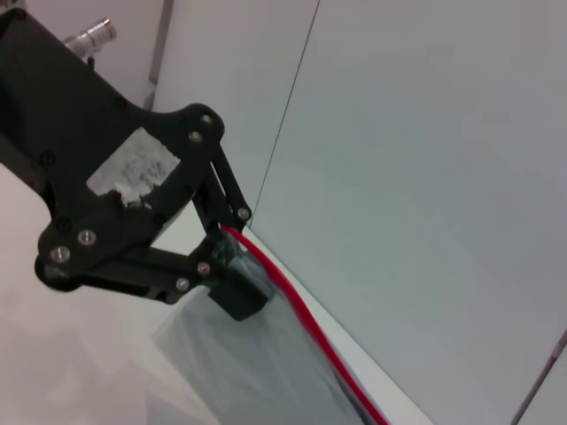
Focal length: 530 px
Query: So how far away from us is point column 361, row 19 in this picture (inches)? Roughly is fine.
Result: It's roughly 20 inches from the lens.
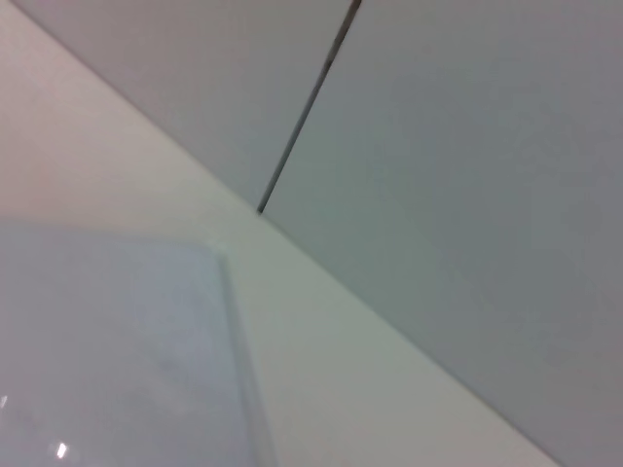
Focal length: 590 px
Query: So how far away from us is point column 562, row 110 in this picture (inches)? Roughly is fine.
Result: It's roughly 12 inches from the lens.
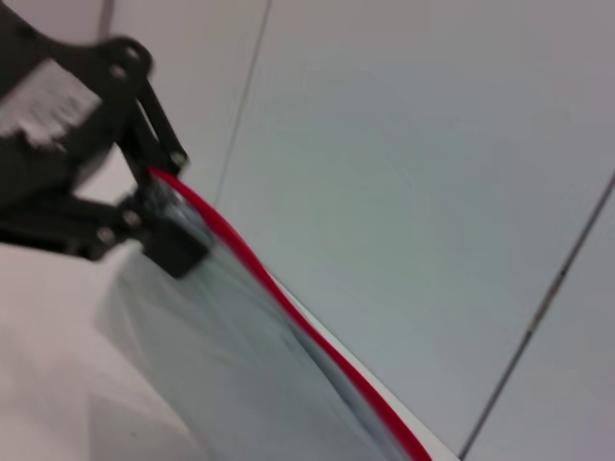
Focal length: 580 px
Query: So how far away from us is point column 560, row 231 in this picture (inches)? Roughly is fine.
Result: It's roughly 15 inches from the lens.
